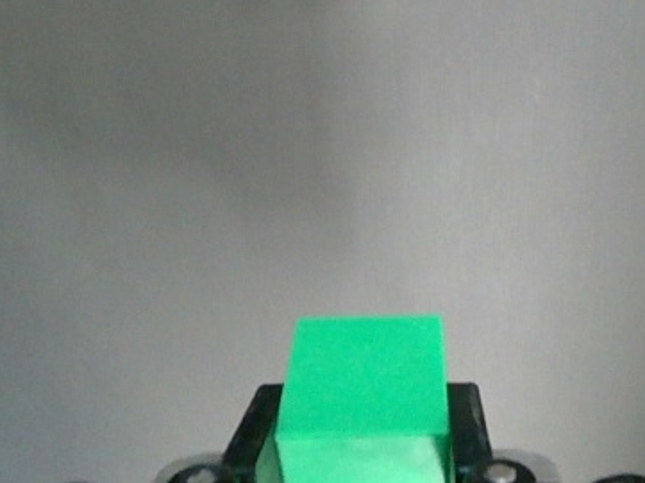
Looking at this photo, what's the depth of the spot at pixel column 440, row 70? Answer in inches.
Roughly 9.8 in from the viewpoint.
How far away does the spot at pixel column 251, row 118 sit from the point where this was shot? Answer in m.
It's roughly 0.265 m from the lens.
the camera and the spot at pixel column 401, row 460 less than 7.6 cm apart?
No.
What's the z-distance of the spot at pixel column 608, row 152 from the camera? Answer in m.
It's roughly 0.266 m from the lens.
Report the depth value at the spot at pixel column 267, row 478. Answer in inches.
Roughly 5.6 in from the viewpoint.
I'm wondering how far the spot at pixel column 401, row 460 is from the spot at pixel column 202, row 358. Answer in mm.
Close to 220 mm.
